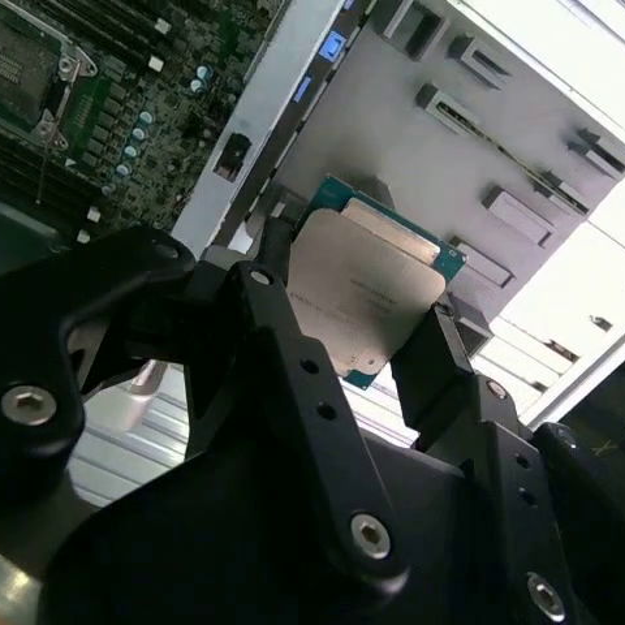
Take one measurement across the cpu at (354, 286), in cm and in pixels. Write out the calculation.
Physical size ~ 4.2 cm
Edges: (291, 247), (417, 325)
Size in the image = sqrt((417 - 291)**2 + (325 - 247)**2) = 148 px
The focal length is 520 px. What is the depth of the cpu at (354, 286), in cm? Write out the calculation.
Depth = focal length * physical size / size in the image = 520 * 4.2 / 148 = 14.8 cm
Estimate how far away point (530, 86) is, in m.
0.349
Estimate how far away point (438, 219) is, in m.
0.394
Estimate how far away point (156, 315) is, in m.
0.100
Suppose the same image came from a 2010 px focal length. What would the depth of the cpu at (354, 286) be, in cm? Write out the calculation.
Depth = focal length * physical size / size in the image = 2010 * 4.2 / 148 = 57.0 cm
